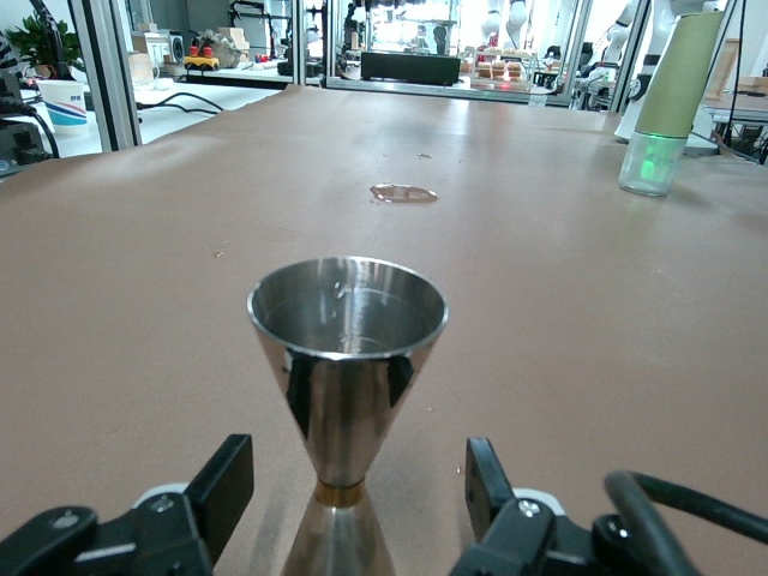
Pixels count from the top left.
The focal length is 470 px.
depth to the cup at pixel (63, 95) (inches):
31
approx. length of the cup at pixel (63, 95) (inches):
3
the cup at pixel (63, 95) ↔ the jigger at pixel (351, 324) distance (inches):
37
